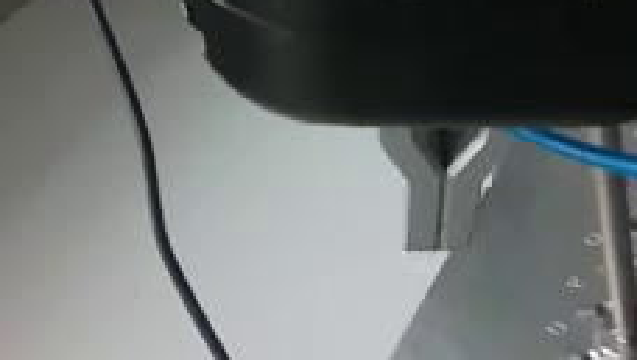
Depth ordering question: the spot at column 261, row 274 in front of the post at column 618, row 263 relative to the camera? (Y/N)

N

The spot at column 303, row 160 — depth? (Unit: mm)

1673 mm

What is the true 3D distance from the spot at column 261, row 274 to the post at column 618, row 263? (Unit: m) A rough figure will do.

1.24 m

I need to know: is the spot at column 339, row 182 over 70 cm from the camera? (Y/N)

Y

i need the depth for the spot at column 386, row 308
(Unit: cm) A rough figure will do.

131 cm

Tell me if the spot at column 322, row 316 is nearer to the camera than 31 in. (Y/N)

N

